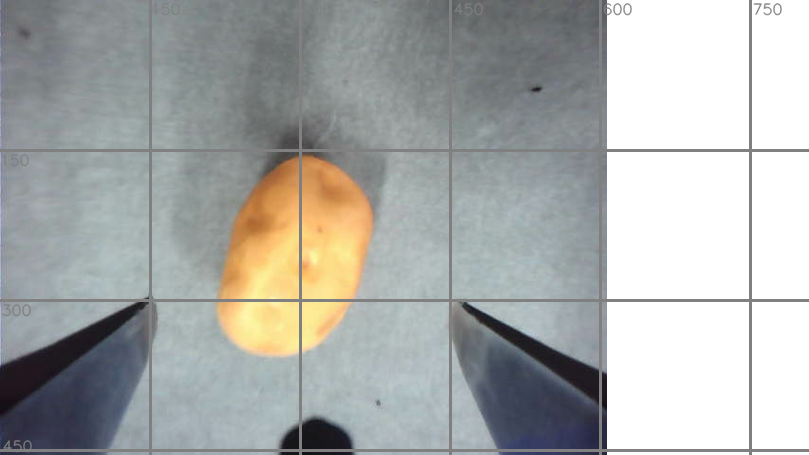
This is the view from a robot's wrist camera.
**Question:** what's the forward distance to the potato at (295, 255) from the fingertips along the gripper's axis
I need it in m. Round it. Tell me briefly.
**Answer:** 0.04 m forward.

